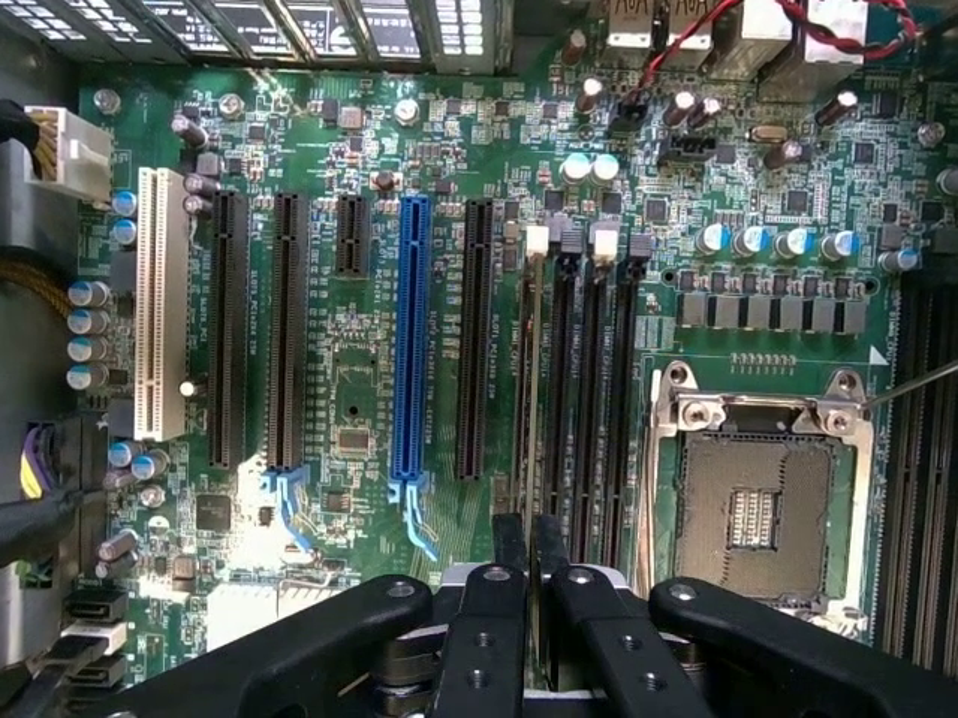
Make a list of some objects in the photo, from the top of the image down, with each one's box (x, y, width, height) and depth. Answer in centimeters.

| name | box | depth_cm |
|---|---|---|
| green computer motherboard | [81, 45, 873, 636] | 19.0 |
| white plastic power connector | [24, 106, 90, 97] | 17.6 |

